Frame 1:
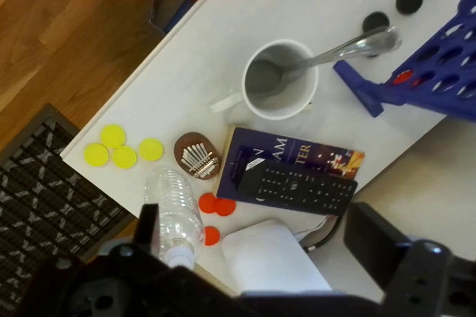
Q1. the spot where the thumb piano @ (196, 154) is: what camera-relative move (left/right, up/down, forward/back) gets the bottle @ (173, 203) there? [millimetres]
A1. Right by 26mm / up by 57mm / forward by 89mm.

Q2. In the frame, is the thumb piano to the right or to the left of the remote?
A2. Left.

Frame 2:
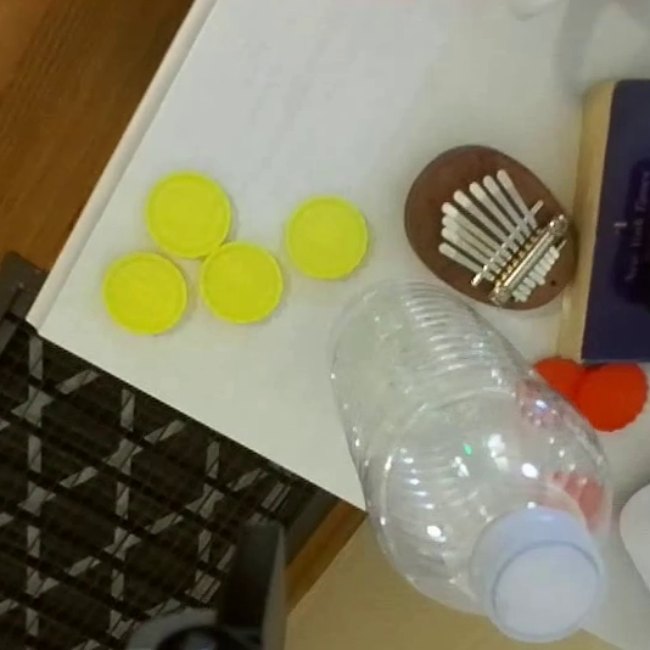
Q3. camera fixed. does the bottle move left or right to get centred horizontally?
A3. Left.

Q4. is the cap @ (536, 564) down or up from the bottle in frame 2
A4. Down.

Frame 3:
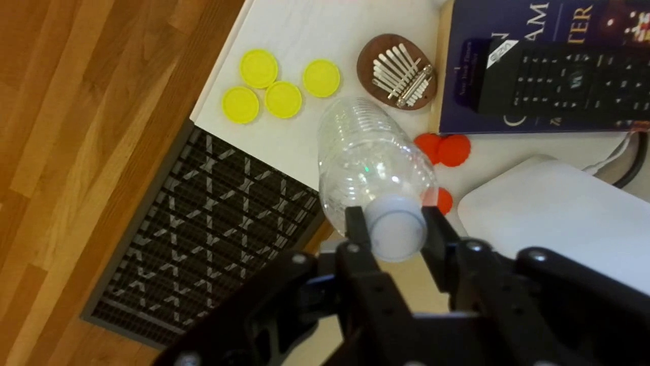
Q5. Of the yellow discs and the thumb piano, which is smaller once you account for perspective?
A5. The yellow discs.

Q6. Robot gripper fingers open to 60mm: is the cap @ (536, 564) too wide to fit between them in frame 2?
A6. No.

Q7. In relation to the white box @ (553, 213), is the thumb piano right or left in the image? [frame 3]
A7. Left.

